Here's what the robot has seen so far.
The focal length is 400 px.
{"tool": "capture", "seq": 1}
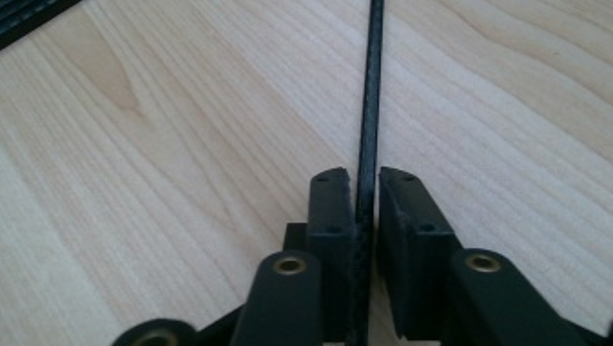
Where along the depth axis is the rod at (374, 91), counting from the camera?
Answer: 5.0 inches.
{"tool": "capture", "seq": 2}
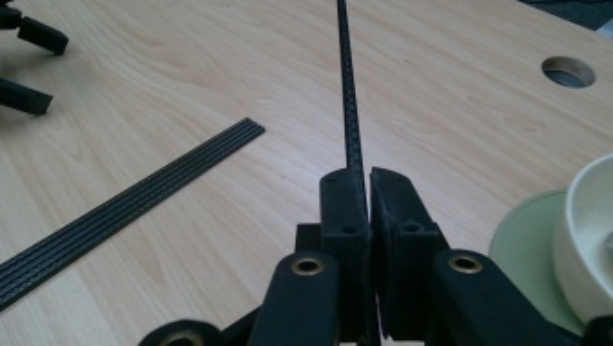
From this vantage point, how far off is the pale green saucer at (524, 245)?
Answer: 10.1 inches.
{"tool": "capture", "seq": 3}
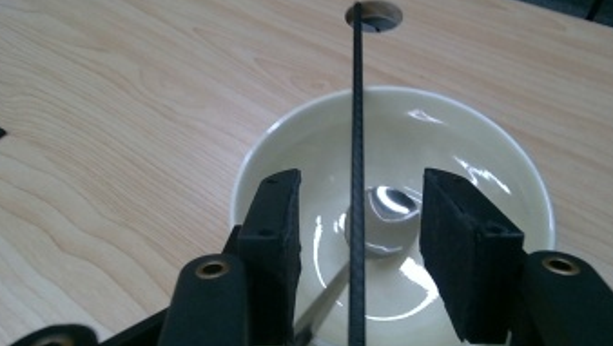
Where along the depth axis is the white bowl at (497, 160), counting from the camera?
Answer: 6.5 inches.
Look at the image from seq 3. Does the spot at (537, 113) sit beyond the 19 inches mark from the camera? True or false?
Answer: False.
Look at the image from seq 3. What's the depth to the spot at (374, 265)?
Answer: 7.6 inches.
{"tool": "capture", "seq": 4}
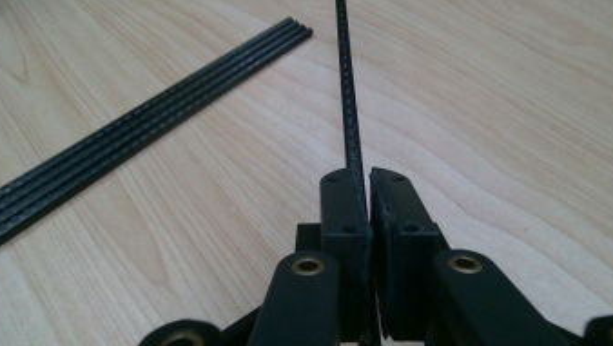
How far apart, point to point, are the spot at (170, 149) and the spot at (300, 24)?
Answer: 4.0 inches.
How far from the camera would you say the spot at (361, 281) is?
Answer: 3.0 inches.
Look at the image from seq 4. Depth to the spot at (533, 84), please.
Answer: 7.5 inches.
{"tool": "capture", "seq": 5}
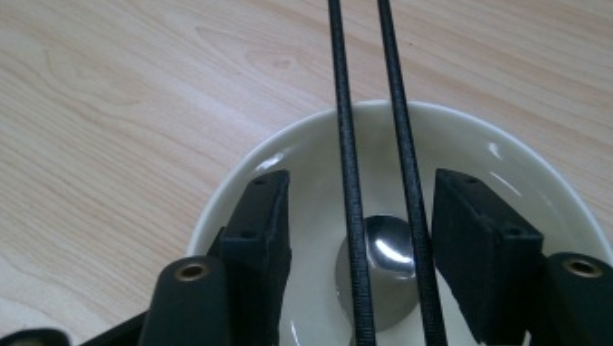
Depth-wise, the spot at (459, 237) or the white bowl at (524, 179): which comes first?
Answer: The spot at (459, 237).
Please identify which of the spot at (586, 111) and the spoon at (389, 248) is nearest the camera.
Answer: The spoon at (389, 248).
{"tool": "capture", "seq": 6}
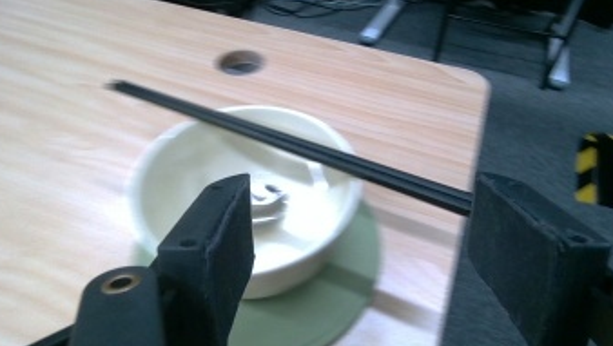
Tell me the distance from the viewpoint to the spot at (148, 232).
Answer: 7.8 inches.
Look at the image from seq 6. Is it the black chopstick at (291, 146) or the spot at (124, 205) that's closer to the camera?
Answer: The black chopstick at (291, 146).
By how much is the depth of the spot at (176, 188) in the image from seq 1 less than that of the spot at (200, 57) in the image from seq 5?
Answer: 4.7 inches.
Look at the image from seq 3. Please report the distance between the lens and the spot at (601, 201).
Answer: 8.5 inches.
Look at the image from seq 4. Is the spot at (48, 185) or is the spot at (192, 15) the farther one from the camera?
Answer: The spot at (192, 15).
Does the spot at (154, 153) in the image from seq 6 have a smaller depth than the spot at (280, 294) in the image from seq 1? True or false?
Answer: False.
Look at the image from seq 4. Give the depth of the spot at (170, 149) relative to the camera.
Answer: 7.2 inches.
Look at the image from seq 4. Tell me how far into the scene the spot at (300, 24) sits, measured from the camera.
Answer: 8.8 inches.
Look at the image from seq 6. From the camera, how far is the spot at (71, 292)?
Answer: 9.8 inches.
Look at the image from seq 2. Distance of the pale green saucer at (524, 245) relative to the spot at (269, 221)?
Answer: 7.0 inches.
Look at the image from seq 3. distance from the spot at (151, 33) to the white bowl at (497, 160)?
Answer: 12.2 inches.
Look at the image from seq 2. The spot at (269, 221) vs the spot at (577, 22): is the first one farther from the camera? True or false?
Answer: False.
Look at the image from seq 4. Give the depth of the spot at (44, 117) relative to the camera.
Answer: 7.8 inches.
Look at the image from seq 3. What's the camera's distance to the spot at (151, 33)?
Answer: 13.9 inches.
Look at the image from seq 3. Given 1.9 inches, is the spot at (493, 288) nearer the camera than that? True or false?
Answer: False.
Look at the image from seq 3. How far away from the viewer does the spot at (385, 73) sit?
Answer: 11.6 inches.
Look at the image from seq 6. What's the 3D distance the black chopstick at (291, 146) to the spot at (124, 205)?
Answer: 6.0 inches.
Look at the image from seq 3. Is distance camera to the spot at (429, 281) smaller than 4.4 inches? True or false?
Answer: False.
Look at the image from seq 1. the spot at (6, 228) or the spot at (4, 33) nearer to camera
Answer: The spot at (6, 228).
